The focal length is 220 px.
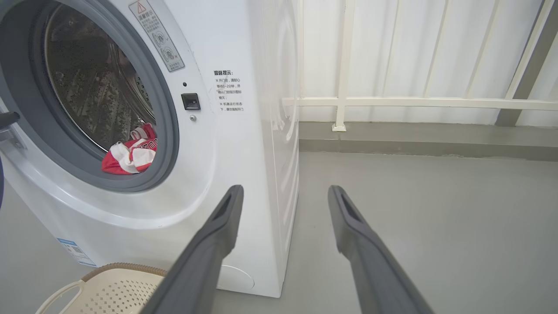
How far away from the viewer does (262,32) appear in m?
0.239

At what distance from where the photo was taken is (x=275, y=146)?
0.339 metres

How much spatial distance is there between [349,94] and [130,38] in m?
1.076

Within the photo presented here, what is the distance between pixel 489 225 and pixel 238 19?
2.901 ft

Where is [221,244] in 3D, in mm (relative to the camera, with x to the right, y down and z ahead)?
(-20, 25, 76)

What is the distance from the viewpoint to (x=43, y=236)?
729 mm

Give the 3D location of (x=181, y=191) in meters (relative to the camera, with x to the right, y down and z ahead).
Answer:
(-0.169, 0.032, 0.370)

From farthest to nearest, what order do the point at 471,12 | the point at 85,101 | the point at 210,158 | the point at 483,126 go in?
the point at 483,126
the point at 471,12
the point at 85,101
the point at 210,158

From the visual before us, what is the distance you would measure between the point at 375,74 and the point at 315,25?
0.379 m

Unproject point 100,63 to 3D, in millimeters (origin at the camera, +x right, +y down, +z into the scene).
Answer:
(-497, -305, 576)

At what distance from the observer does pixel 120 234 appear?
1.458ft

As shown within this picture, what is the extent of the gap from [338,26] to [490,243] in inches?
40.62

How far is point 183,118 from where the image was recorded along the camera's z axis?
29.4cm

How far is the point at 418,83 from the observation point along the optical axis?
1038 mm

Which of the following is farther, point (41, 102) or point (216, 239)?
point (41, 102)

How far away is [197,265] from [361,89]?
4.036ft

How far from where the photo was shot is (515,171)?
86.5 centimetres

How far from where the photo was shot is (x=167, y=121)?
297mm

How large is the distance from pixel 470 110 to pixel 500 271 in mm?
937

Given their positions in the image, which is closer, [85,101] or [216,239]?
[216,239]

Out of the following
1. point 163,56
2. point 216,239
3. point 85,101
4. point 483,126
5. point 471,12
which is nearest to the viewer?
point 216,239

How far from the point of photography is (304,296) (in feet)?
1.661

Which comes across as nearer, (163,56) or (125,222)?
(163,56)
